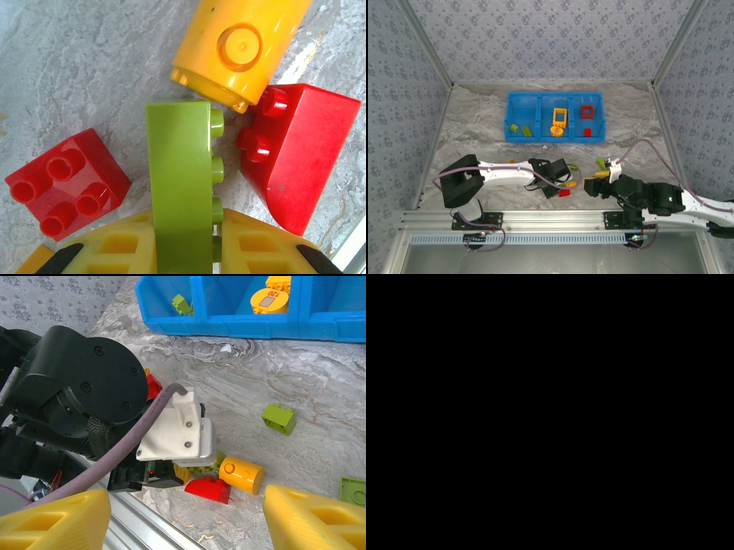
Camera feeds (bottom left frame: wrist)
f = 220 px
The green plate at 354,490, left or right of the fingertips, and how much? 166 mm to the right
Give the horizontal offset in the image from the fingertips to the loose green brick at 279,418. 111 mm to the right
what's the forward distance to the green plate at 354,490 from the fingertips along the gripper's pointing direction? 92 mm
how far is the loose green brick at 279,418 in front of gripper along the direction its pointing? 162 mm
